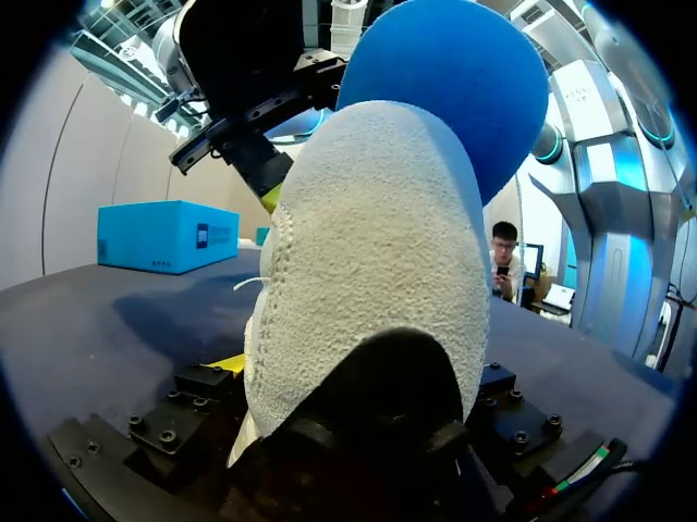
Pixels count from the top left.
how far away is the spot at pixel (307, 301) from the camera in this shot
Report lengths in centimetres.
5.0 centimetres
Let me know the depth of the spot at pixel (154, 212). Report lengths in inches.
12.7 inches
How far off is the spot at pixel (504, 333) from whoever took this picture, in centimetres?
22.3 centimetres
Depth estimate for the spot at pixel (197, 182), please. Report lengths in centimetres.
209.3 centimetres
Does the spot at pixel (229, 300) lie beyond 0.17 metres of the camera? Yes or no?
yes
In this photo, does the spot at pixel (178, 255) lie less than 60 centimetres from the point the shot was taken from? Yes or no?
yes
